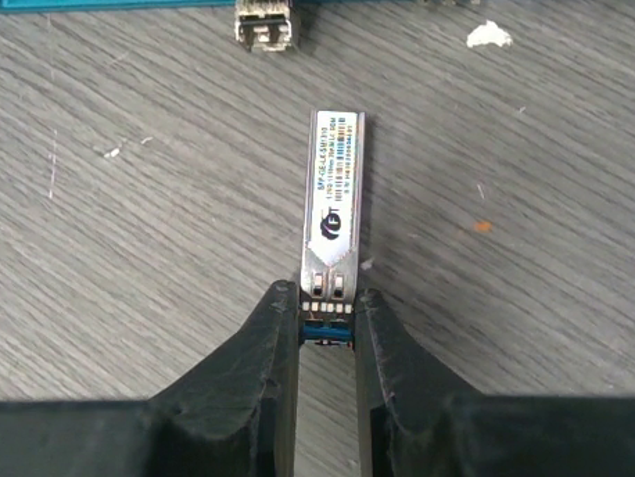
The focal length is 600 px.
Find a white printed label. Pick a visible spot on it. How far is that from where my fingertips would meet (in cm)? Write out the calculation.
Where the fingertips would meet: pixel (328, 302), depth ≈ 14.9 cm
White printed label: pixel (333, 167), depth ≈ 14.0 cm
Ahead = object depth - fingertip depth = 14.0 - 14.9 = -0.9 cm
Right of the fingertips ≈ 0.1 cm
Down from the fingertips ≈ -3.3 cm
Distance = sqrt(ahead^2 + right^2 + down^2) = sqrt((-0.9)^2 + 0.1^2 + (-3.3)^2) = 3.4 cm
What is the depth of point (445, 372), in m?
0.092
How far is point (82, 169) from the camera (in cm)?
16.9
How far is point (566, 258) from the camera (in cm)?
14.1
